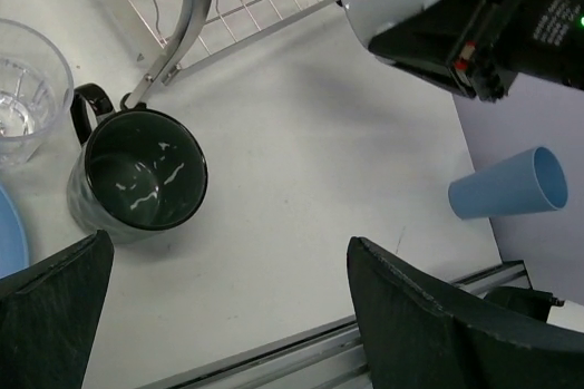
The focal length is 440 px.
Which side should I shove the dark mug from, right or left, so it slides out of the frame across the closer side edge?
Right

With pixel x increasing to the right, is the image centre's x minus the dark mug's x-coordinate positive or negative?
Positive

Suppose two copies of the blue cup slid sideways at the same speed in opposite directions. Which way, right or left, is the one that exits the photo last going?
Left

